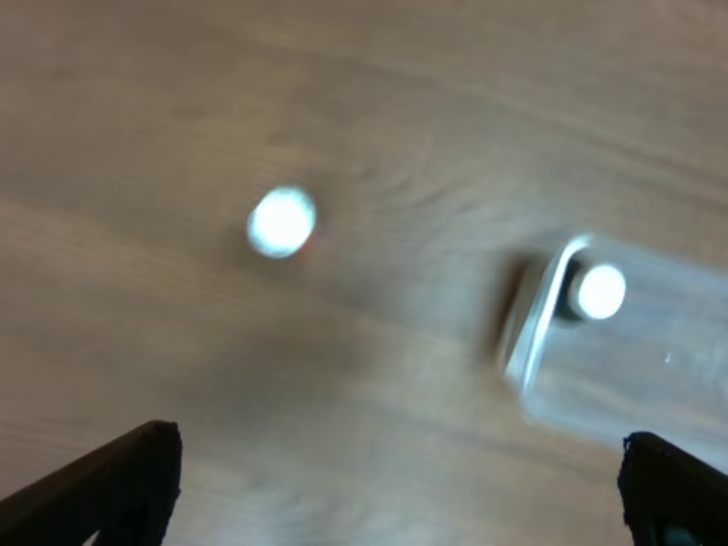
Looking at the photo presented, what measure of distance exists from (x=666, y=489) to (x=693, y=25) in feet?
1.657

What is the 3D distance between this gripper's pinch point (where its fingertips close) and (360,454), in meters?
0.349

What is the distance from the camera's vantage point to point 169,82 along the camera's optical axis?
1.398 feet

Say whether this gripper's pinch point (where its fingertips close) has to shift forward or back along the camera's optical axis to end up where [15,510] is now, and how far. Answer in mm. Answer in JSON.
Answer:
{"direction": "back", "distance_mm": 32}

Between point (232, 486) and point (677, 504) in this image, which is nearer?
point (677, 504)

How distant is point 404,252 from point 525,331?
0.406 ft

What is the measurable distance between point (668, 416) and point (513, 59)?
0.348 meters

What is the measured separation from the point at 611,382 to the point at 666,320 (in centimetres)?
7.5

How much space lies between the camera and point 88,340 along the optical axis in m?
0.424

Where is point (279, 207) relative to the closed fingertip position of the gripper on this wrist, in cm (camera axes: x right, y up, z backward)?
(-5.4, 7.2, -19.2)

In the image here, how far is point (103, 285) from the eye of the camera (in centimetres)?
42.4

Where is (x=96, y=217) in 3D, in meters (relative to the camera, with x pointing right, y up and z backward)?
(-0.222, 0.046, -0.425)

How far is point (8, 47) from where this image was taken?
1.401 ft

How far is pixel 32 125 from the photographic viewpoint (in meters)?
0.426

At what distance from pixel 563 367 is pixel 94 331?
40.1 cm

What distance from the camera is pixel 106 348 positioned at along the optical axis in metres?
0.424

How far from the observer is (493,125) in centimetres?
42.5

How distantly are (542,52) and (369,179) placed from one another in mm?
192

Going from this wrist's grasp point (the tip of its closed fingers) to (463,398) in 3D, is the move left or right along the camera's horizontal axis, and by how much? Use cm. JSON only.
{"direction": "right", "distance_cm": 8.1}

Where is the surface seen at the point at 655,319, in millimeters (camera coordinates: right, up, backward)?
(262, -42, -422)

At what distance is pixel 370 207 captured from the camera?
0.424m

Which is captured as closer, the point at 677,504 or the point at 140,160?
the point at 677,504

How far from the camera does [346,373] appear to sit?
1.388ft

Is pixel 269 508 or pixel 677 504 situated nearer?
pixel 677 504

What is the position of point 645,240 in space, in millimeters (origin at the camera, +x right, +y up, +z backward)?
(253, 29, -424)
